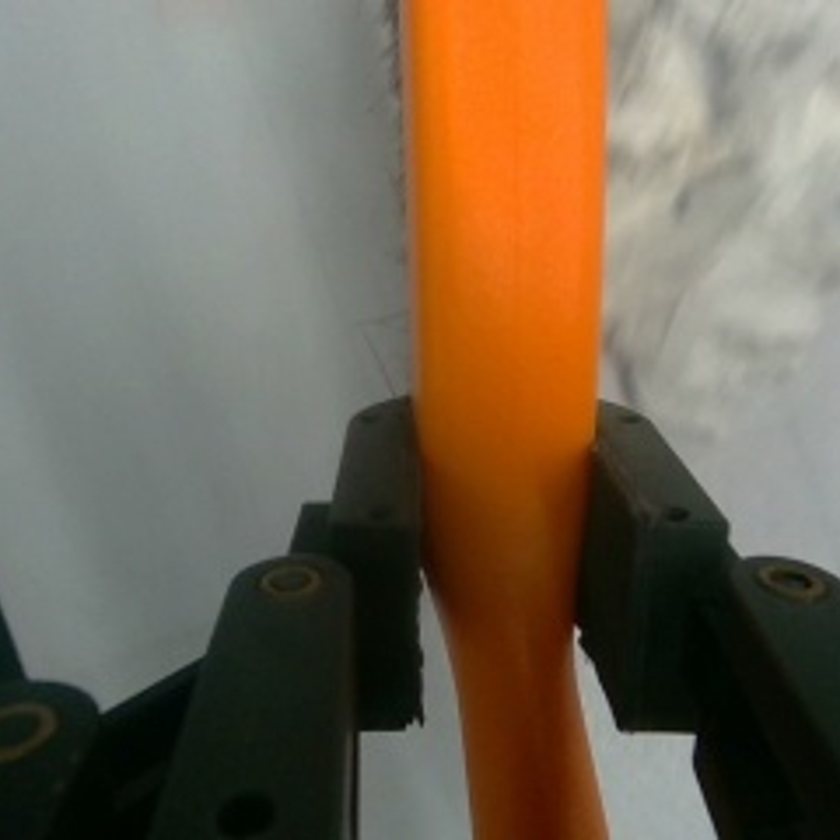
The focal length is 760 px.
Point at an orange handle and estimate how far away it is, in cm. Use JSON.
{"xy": [505, 57], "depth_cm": 7.8}
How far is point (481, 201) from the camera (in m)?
0.081
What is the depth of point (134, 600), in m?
0.188
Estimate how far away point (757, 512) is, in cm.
18.1
